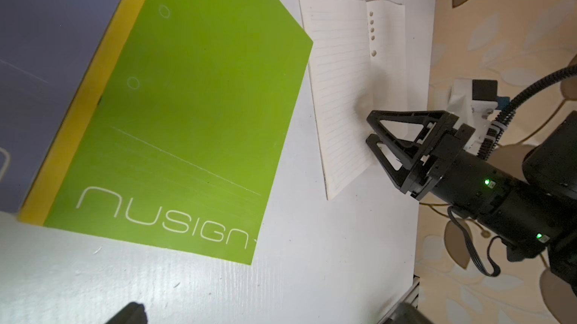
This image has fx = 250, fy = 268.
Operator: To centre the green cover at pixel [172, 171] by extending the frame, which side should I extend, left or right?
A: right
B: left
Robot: B
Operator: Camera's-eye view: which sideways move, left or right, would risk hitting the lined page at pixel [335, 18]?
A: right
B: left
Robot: A
